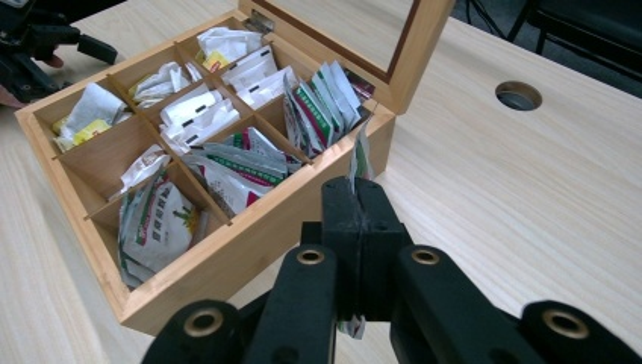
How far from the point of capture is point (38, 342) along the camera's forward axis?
0.807 feet

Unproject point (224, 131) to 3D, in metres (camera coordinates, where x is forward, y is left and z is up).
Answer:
(0.257, 0.075, 0.039)

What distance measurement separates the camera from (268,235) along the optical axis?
0.237m

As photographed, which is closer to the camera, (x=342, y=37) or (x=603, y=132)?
(x=603, y=132)

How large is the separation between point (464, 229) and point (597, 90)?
25.7 cm

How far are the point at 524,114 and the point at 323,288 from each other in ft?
1.241

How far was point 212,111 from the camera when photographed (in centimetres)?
28.5

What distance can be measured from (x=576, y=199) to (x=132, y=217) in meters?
0.360

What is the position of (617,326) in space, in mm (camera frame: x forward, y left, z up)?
(236, -214, -105)

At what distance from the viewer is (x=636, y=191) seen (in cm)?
29.7

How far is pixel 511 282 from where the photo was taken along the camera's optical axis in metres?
0.256

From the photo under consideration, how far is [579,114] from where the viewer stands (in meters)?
0.352

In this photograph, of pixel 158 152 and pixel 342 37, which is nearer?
pixel 158 152

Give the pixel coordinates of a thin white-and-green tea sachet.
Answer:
(359, 161)

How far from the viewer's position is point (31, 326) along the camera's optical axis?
0.252 metres

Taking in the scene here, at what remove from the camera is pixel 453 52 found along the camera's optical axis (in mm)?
420

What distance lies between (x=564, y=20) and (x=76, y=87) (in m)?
1.095

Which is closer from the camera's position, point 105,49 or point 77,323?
point 77,323
